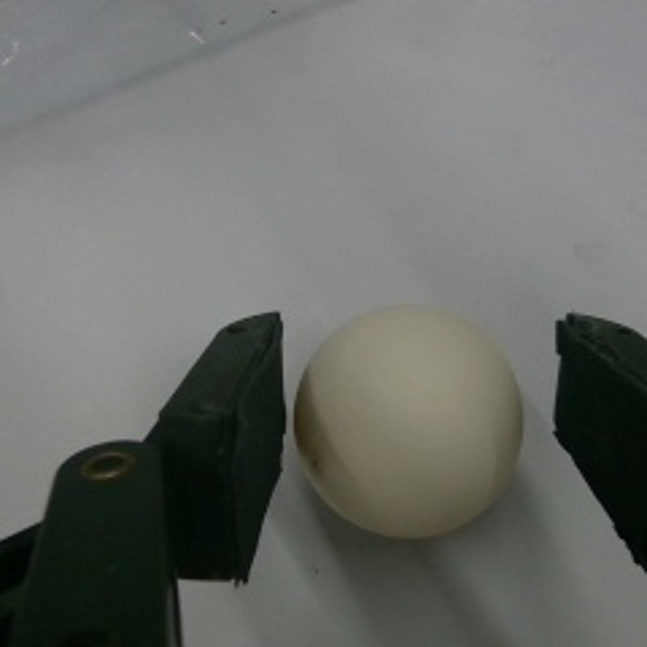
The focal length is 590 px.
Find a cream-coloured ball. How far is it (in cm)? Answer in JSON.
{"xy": [408, 400], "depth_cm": 8.2}
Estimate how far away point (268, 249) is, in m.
0.138
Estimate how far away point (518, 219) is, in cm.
14.6
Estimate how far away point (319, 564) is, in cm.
11.1
